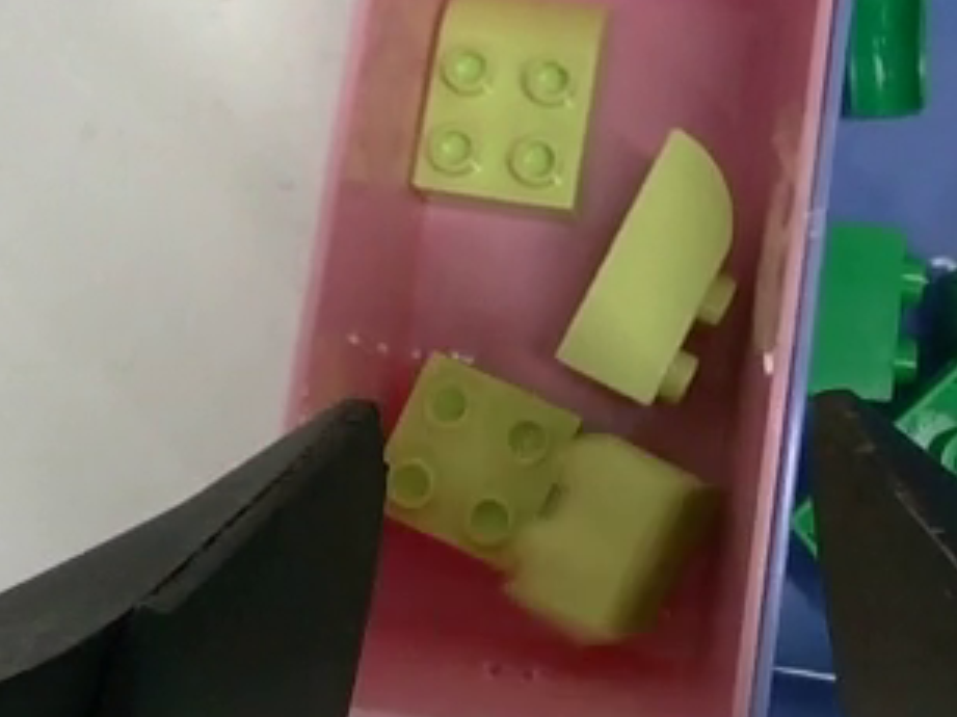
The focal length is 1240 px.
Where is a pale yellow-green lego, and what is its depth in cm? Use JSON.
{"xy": [665, 282], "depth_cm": 22.2}
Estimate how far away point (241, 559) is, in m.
0.097
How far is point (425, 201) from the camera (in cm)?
25.1
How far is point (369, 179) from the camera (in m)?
0.205
